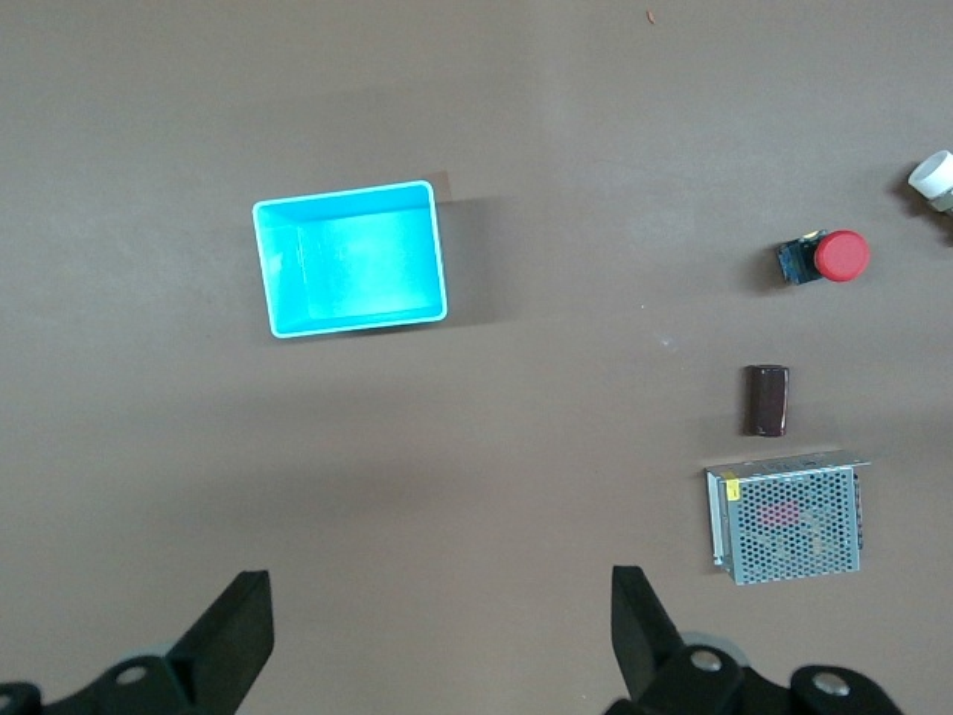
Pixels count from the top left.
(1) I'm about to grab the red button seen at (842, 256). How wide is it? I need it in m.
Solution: approx. 0.040 meters
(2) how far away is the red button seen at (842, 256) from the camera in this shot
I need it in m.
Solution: approx. 0.436 meters
